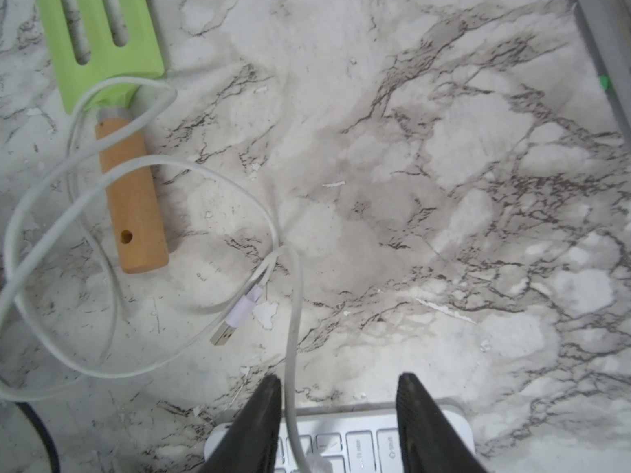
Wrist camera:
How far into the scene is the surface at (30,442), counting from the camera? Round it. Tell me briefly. Somewhere near 7 inches.
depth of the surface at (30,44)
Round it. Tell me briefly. Somewhere near 8 inches.
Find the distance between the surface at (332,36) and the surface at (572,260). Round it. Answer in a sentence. It comes to 7 inches.
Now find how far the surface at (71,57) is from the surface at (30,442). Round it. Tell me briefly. Around 9 inches, point to point.
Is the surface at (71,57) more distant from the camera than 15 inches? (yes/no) No
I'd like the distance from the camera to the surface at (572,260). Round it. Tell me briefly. Somewhere near 5 inches.
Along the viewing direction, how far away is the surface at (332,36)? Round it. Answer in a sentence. The depth is 6 inches.
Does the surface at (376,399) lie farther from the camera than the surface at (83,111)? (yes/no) No
